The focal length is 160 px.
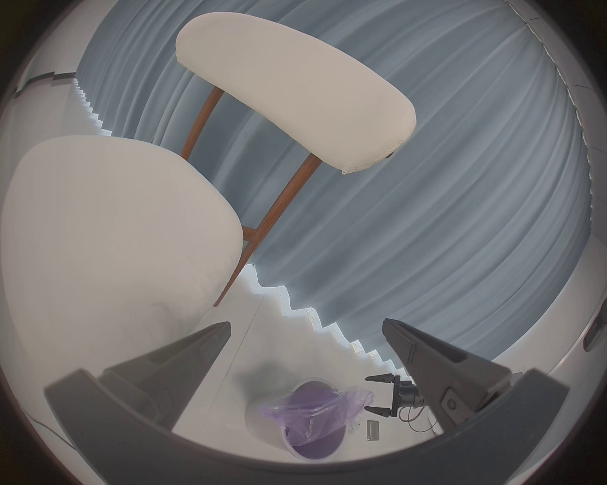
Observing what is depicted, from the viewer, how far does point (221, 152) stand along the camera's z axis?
1.509 ft

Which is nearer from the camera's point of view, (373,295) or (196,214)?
(196,214)

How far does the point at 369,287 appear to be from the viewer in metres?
0.672

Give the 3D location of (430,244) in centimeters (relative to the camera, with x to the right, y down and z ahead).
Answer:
(50.0, 0.4, 54.8)

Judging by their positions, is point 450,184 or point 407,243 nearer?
point 450,184

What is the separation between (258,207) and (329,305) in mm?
560

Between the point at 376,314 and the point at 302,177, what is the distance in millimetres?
762

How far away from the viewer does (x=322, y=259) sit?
2.186 ft

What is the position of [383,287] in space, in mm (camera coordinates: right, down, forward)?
(334, 189, 638)

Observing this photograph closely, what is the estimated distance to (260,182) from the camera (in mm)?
530

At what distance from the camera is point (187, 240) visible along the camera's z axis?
0.565 feet

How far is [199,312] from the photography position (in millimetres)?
157

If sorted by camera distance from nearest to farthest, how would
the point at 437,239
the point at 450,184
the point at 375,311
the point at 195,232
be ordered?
the point at 195,232 → the point at 450,184 → the point at 437,239 → the point at 375,311

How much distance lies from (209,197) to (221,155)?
338mm

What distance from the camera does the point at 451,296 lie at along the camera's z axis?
2.068ft

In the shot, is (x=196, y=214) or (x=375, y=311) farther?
(x=375, y=311)

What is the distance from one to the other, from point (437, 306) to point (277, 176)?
3.133 ft

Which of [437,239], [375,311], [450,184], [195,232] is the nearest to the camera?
[195,232]

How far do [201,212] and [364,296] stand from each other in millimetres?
686

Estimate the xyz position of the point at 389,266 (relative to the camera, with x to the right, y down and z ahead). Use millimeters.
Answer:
(357, 100, 638)

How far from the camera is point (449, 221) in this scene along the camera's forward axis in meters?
0.506

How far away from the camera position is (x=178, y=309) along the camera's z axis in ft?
0.433
